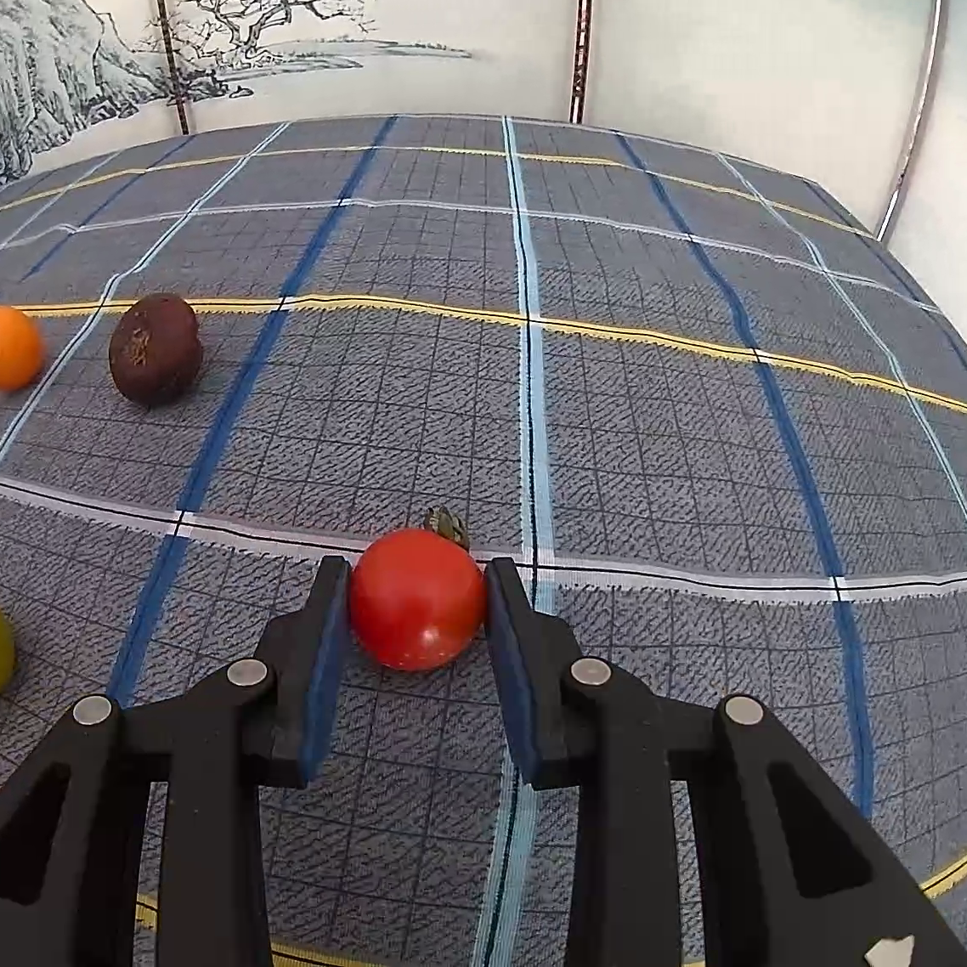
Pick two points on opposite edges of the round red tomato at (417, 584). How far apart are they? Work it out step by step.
Physical size ≈ 3.1 cm
Endpoints: (417, 528), (417, 670)
Size in pixels = 670 − 528 = 142 px
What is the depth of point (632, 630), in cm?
12.1
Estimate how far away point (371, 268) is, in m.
0.23
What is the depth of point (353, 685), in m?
0.11
